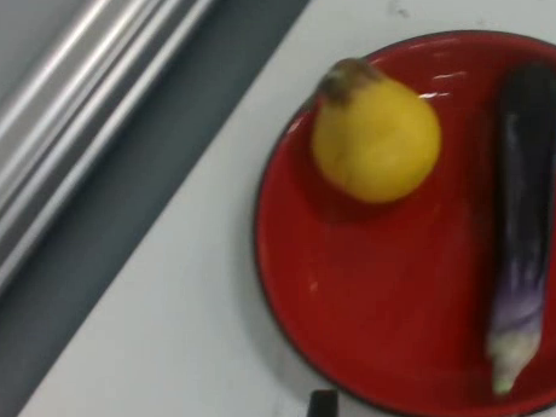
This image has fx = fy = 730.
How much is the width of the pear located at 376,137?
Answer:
Approx. 7.8 cm
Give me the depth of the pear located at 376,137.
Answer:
Approx. 40.9 cm
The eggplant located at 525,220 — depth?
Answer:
Approx. 40.6 cm
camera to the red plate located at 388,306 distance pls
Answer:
Approx. 43.4 cm
